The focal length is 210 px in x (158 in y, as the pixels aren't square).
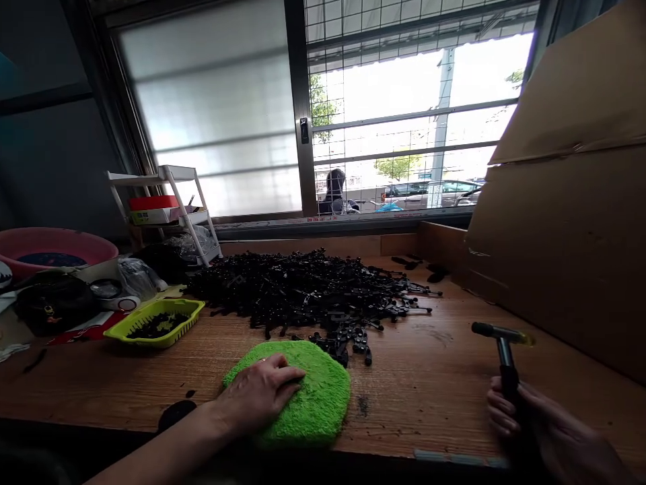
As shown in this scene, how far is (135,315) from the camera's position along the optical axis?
45.0cm

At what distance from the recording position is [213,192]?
0.97 m

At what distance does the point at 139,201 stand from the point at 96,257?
0.41 meters

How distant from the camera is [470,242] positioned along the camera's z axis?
2.417ft

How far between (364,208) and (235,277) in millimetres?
1629

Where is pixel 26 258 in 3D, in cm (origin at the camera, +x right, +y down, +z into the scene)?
(-117.3, 8.3, 57.8)

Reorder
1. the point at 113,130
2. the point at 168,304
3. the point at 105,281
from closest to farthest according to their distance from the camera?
1. the point at 168,304
2. the point at 105,281
3. the point at 113,130

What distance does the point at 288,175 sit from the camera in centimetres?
99.9

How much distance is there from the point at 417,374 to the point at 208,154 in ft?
3.88

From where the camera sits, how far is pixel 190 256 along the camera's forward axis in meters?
0.79

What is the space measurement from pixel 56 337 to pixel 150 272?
0.31 meters

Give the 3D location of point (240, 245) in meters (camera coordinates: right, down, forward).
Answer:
(-0.391, 0.021, 0.949)

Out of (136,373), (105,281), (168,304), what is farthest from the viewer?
(105,281)

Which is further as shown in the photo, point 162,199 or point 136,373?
point 162,199

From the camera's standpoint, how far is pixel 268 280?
0.61m

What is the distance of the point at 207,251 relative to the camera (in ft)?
2.73

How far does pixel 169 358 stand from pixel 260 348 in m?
0.20

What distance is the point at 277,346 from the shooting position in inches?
15.84

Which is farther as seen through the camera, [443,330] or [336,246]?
[336,246]

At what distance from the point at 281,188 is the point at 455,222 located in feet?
2.61

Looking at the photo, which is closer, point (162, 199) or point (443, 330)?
point (443, 330)

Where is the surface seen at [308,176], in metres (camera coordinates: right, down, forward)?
(-0.065, -0.375, 0.923)

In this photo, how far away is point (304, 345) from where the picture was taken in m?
0.41
